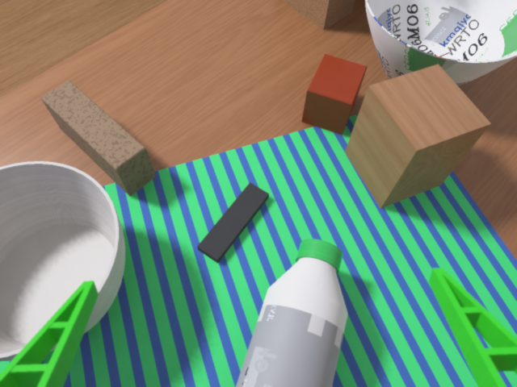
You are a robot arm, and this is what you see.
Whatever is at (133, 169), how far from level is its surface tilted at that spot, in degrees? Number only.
90
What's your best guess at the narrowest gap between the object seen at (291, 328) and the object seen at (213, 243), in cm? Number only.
4.8
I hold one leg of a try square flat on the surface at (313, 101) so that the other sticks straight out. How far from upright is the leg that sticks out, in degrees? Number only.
90
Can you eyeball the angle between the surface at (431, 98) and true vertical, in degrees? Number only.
90
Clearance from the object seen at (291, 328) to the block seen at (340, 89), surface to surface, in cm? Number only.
12.4
